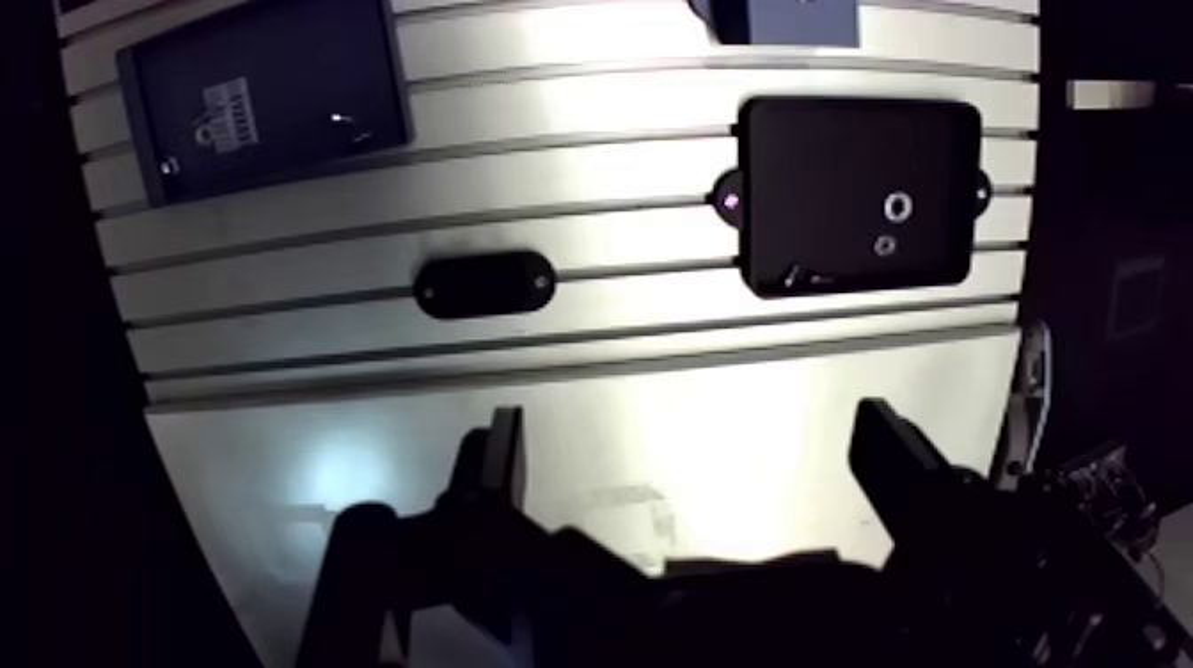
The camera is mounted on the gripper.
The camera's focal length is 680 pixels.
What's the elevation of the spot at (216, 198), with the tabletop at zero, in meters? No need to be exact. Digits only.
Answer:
0.00
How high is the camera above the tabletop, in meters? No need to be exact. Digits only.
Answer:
0.48
